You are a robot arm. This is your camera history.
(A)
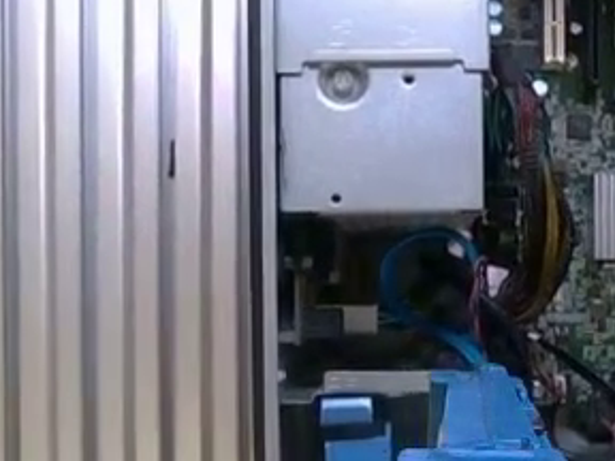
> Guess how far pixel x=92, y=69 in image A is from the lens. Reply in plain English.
Pixel x=92, y=69 in image A lies at roughly 17.7 inches from the camera.
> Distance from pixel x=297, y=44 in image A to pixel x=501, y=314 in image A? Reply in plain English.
Straight-line distance, pixel x=501, y=314 in image A to pixel x=297, y=44 in image A: 5.1 inches.
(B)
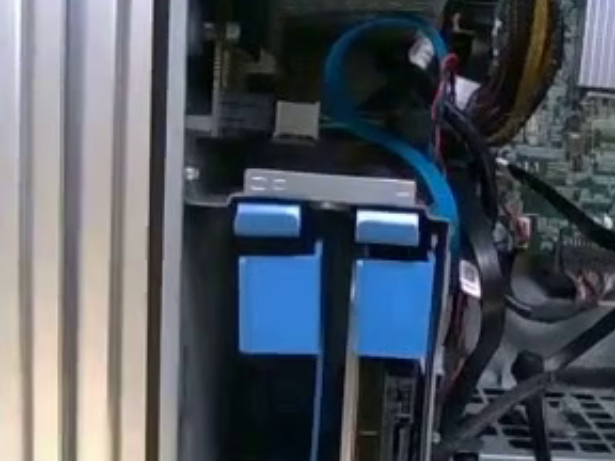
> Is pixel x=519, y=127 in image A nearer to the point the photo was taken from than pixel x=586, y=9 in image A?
yes
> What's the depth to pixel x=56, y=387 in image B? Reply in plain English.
From the lens, pixel x=56, y=387 in image B is about 15.5 inches away.
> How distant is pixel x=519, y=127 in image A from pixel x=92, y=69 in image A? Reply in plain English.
In the real scene, pixel x=92, y=69 in image A and pixel x=519, y=127 in image A are separated by 9.0 inches, point to point.
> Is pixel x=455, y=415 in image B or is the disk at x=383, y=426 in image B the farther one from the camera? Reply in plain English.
Ranking pixel x=455, y=415 in image B and the disk at x=383, y=426 in image B by depth, the farther comes out as pixel x=455, y=415 in image B.
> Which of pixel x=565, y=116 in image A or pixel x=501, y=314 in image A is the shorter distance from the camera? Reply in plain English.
Out of pixel x=565, y=116 in image A and pixel x=501, y=314 in image A, closest to the camera is pixel x=501, y=314 in image A.
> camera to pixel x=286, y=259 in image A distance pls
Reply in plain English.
The camera sees pixel x=286, y=259 in image A at a depth of 11.3 inches.
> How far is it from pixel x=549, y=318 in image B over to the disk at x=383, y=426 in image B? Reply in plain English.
Measured in 3D, the distance from pixel x=549, y=318 in image B to the disk at x=383, y=426 in image B is 5.7 inches.
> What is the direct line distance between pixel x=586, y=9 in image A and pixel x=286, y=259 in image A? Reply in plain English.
The segment joining pixel x=586, y=9 in image A and pixel x=286, y=259 in image A has a length of 8.2 inches.
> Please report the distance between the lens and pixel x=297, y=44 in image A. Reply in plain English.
The range from the camera to pixel x=297, y=44 in image A is 10.4 inches.
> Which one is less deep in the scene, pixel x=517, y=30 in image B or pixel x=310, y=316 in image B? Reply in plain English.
Of the two, pixel x=517, y=30 in image B and pixel x=310, y=316 in image B, the one nearest the camera is pixel x=310, y=316 in image B.
